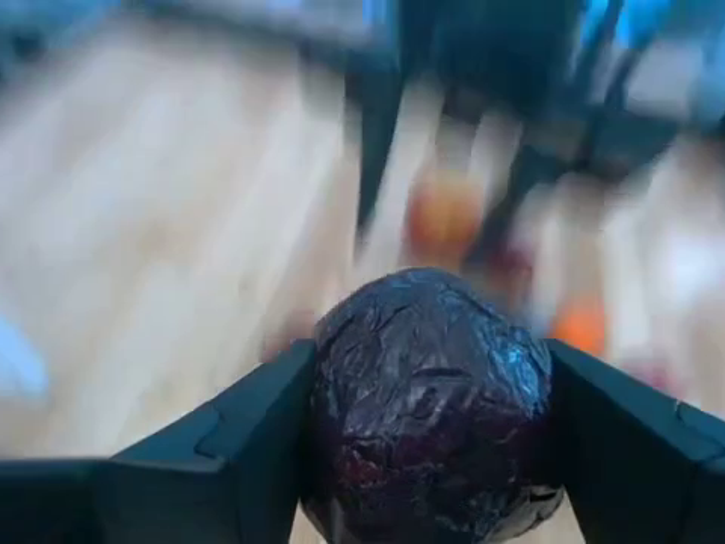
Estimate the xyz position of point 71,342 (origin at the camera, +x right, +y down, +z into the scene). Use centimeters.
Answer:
(-20.1, 4.9, 34.9)

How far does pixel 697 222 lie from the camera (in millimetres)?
476

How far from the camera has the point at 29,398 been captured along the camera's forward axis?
322 millimetres

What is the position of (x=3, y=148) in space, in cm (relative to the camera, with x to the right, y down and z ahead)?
(-33.1, -11.4, 46.9)

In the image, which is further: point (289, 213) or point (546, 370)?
point (289, 213)

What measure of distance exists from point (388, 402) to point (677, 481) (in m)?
0.042

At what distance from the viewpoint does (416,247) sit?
1.345 ft

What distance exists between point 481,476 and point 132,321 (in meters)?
0.340

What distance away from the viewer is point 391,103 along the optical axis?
235 mm

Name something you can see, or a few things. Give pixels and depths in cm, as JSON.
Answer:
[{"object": "dark purple fruit", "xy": [431, 401], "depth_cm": 7.8}]

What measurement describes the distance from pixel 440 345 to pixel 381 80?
0.183m

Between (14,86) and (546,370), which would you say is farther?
(14,86)

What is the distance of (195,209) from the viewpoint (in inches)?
17.22

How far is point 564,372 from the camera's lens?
0.087 meters

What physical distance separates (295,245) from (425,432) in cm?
35.2

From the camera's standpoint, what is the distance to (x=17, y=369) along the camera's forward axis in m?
0.333

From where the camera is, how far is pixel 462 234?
0.377 m

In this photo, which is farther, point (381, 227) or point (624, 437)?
point (381, 227)
